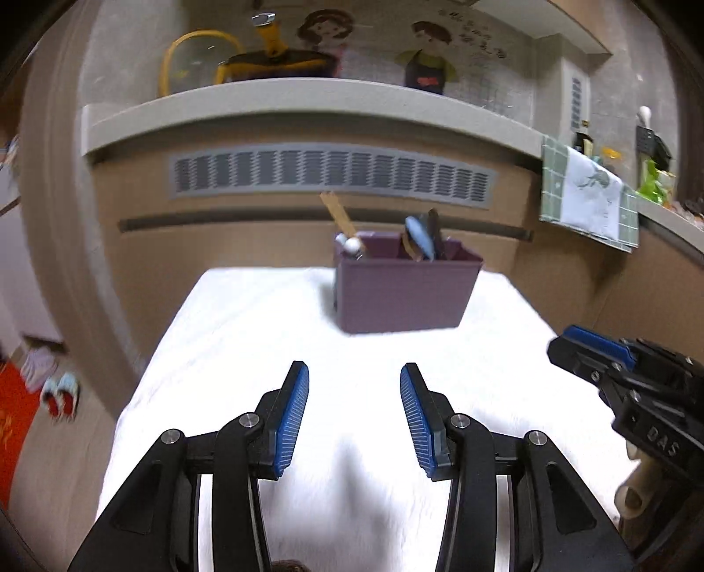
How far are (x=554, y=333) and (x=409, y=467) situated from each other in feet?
1.135

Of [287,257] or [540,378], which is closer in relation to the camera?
[540,378]

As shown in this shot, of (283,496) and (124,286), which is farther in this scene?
(124,286)

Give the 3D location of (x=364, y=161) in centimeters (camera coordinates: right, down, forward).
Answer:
(2.0, -22.0, 39.8)

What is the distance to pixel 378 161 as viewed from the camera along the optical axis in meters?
0.401

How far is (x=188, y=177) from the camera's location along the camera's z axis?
0.364m

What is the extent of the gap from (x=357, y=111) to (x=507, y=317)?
1.329ft

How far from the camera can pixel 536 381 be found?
0.930 feet

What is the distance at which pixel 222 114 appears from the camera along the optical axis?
30.3 centimetres

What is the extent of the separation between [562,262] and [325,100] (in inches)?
26.29

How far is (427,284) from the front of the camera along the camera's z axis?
12.47 inches

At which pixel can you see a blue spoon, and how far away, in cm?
(420, 235), 34.3 cm

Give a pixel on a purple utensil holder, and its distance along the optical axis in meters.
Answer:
[402, 291], 0.317 meters

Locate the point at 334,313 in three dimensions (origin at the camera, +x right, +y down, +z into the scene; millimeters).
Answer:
(-26, 21, 380)

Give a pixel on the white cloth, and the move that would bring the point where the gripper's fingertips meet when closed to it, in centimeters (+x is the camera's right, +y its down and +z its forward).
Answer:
(264, 335), offset (-11.0, 1.2, 19.6)

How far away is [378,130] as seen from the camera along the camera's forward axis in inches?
14.68

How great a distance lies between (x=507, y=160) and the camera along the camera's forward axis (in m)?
0.412

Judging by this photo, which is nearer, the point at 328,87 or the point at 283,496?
the point at 283,496

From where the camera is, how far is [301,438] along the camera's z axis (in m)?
0.215

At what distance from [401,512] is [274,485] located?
10.4 cm
